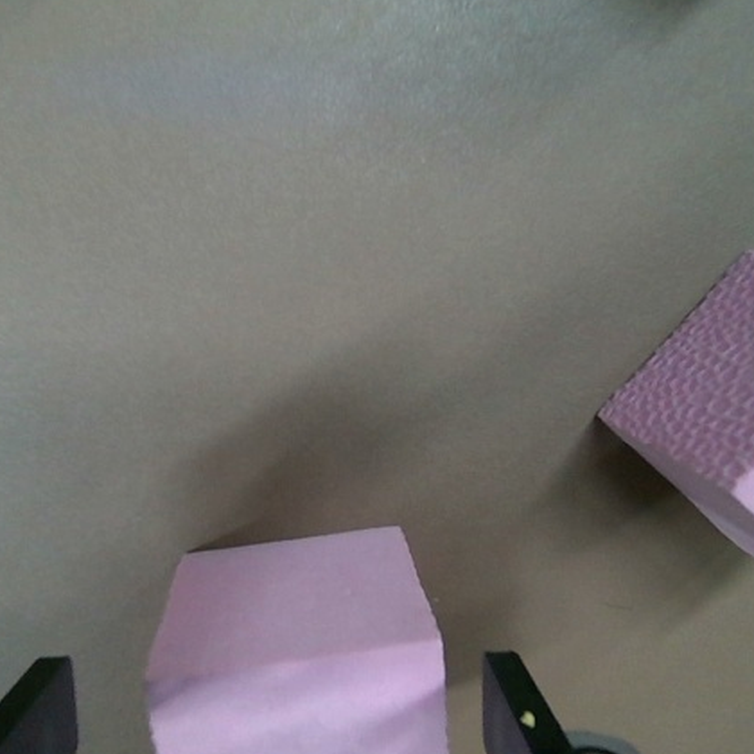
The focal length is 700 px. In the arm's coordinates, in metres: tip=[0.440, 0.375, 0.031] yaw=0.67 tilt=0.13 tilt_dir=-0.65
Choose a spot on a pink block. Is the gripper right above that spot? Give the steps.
Pink block: pixel (295, 675)
Going straight down, the gripper lands at: (279, 663)
Offset right in the picture ≈ 0.004 m
Offset up in the picture ≈ 0.013 m
Picture right, in the arm's axes = (cos(yaw), sin(yaw)) = (cos(0.67), sin(0.67)) = (0.784, 0.621)
Picture up, in the arm's axes = (-sin(yaw), cos(yaw)) = (-0.621, 0.784)
Move = offset right × picture right + offset up × picture up = 0.004 × (0.784, 0.621) + 0.013 × (-0.621, 0.784) = (-0.005, 0.013) m
Target = tip + move = (0.440, 0.375) + (-0.005, 0.013) = (0.435, 0.388) m
Length of the move = √((-0.005)² + 0.013²) = 0.014 m
Lined up (within 0.02 m)? 0.014 < 0.02, so yes
